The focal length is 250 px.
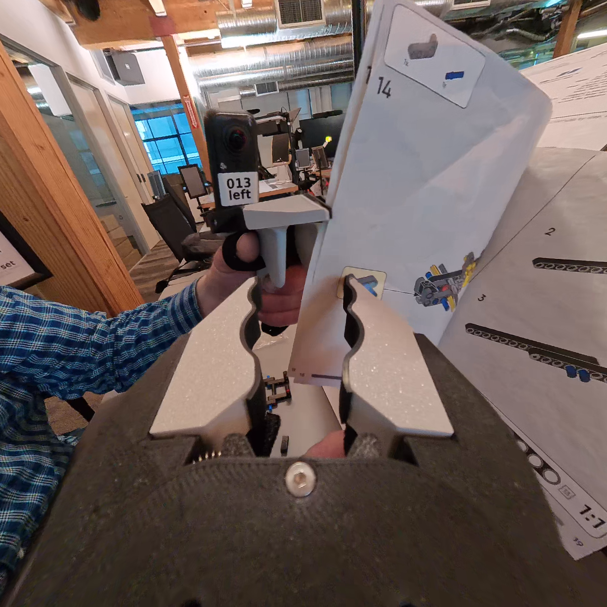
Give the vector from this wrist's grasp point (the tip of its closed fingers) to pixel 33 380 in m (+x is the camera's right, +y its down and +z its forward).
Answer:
(-0.363, 0.119, 0.190)

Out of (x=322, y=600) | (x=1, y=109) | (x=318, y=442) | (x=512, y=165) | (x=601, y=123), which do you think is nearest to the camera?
(x=322, y=600)

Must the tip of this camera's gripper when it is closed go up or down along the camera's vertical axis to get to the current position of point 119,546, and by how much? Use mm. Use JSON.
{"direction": "down", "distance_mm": 54}

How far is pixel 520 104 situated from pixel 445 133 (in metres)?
0.053

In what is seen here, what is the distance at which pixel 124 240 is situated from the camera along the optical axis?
3873 mm

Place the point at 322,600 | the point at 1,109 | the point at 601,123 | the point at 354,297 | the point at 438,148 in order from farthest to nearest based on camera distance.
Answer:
1. the point at 1,109
2. the point at 601,123
3. the point at 438,148
4. the point at 354,297
5. the point at 322,600

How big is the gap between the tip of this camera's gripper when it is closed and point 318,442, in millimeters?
257

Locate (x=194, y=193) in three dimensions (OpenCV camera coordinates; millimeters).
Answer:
(-1158, -1165, 2700)

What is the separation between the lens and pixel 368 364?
79 millimetres

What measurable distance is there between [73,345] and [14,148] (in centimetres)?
60.2

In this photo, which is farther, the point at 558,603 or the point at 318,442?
the point at 318,442

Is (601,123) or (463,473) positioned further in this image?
(601,123)

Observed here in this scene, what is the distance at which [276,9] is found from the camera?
3.436 meters

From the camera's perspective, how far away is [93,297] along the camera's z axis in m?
0.786

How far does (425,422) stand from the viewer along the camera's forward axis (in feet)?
0.210

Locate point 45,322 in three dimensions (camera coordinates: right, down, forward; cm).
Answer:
(-34.1, 2.5, 33.7)

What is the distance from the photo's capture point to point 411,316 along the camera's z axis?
176mm

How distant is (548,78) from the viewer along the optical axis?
27.7cm

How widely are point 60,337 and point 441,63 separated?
1.573 feet

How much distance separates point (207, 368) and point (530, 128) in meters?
0.222

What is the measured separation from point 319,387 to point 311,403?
34 mm

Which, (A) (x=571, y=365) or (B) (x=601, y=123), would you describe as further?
(B) (x=601, y=123)

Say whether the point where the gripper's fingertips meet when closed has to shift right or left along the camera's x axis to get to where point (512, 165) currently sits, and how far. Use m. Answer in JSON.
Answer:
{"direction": "right", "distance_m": 0.132}

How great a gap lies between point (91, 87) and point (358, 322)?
5.952 meters

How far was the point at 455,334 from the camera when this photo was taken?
0.193 m

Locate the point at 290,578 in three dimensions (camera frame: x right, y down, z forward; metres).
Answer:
(-0.002, 0.041, 0.038)

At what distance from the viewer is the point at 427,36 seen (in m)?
0.119
